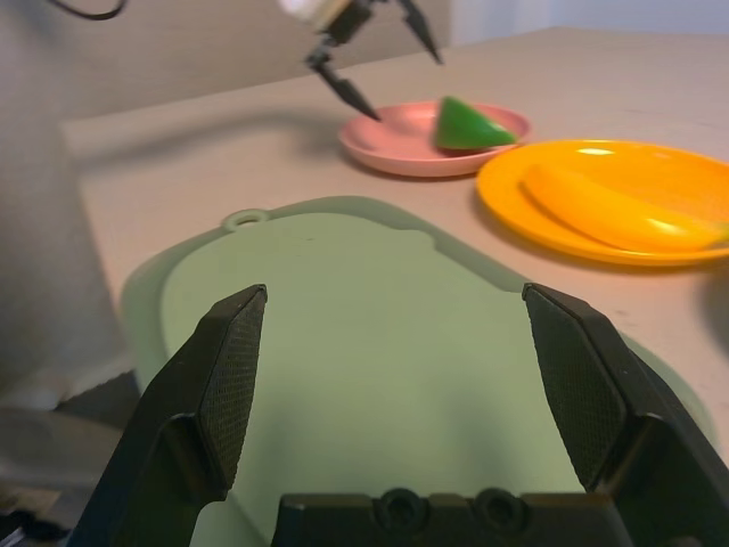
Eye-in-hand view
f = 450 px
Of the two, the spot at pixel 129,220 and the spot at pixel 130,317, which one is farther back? The spot at pixel 129,220
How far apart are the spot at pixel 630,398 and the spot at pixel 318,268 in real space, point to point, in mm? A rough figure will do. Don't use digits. Two hundred twenty-seven millimetres
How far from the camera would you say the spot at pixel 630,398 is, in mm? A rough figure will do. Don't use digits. Eighty millimetres
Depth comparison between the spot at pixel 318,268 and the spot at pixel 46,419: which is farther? The spot at pixel 46,419
